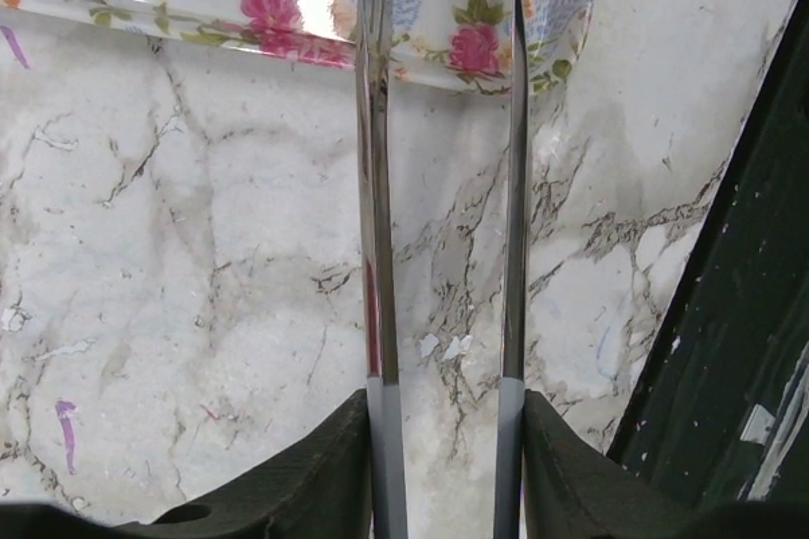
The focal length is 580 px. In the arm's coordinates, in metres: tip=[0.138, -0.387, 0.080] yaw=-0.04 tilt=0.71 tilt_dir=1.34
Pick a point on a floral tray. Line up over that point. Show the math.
Floral tray: pixel (449, 32)
Where the gripper would land: (426, 350)
Error right in the image ≈ 0.008 m
Error up in the image ≈ 0.106 m
Image right, in the arm's axes = (cos(yaw), sin(yaw)) = (cos(-0.04), sin(-0.04)) = (0.999, -0.040)
Image up, in the arm's axes = (-sin(yaw), cos(yaw)) = (0.040, 0.999)
Move = error right × image right + error up × image up = 0.008 × (0.999, -0.040) + 0.106 × (0.040, 0.999) = (0.012, 0.106) m
New position = tip + move = (0.138, -0.387) + (0.012, 0.106) = (0.150, -0.281) m
Length of the move = √(0.012² + 0.106²) = 0.107 m
Lined up to begin with (within 0.02 m)? 0.107 ≥ 0.02, so no
